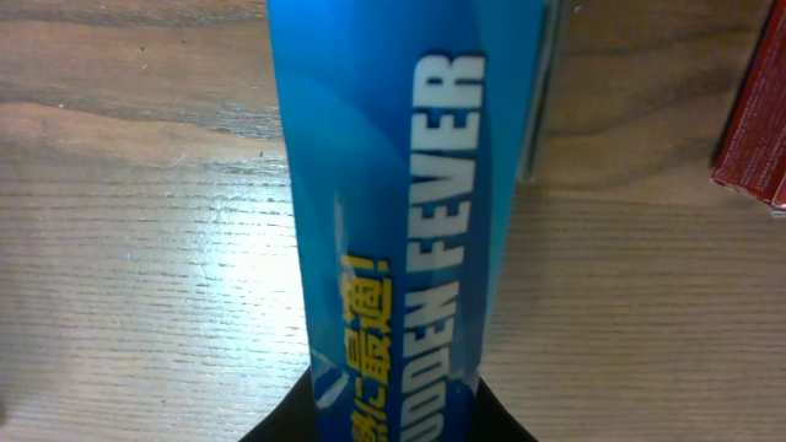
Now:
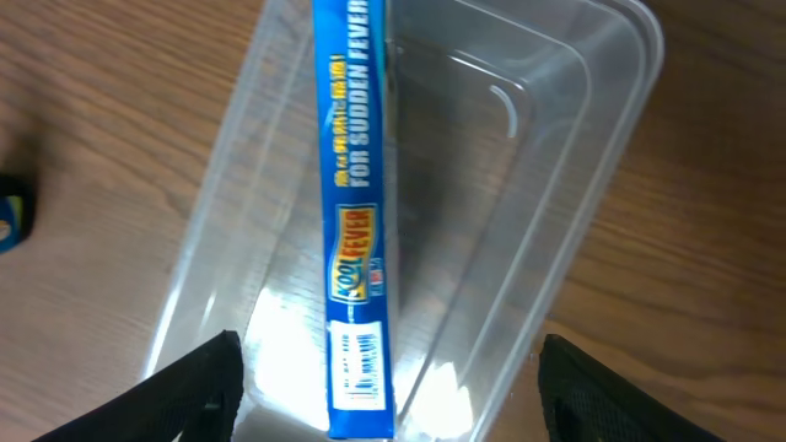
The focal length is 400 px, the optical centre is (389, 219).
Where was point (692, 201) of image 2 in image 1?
out of view
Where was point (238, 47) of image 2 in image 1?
out of view
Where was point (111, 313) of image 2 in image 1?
out of view
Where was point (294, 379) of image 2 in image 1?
out of view
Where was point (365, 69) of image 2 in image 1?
moved
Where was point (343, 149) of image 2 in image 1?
moved
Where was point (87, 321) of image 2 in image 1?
out of view
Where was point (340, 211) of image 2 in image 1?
moved
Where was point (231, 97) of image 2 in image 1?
out of view
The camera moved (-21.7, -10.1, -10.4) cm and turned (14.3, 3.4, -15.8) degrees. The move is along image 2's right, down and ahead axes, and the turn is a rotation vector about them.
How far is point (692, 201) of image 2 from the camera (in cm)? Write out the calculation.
Match in image 1: out of view, so can't triangulate
Depth ≈ 23.2 cm
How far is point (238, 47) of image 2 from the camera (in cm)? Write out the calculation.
Match in image 1: out of view, so can't triangulate
Depth ≈ 23.4 cm
